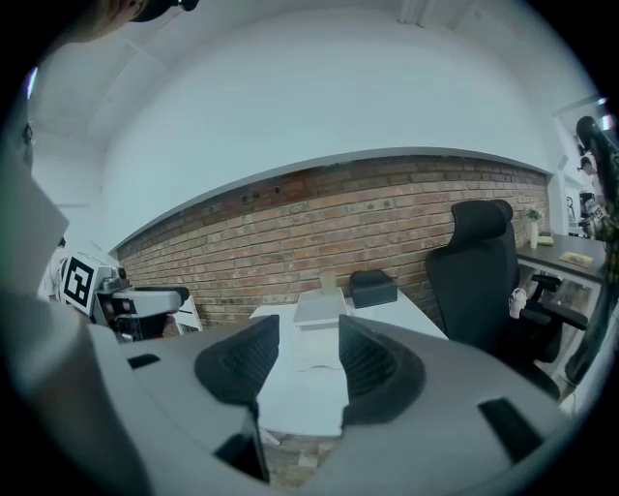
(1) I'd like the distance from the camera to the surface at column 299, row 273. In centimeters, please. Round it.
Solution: 75 cm
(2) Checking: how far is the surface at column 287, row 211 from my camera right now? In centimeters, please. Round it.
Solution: 72 cm
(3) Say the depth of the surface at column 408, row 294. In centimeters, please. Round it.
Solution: 70 cm
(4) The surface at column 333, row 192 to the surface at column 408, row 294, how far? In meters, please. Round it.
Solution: 0.68 m
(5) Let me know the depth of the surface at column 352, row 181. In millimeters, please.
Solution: 659 mm
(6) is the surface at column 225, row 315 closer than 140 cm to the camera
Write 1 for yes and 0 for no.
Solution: 1
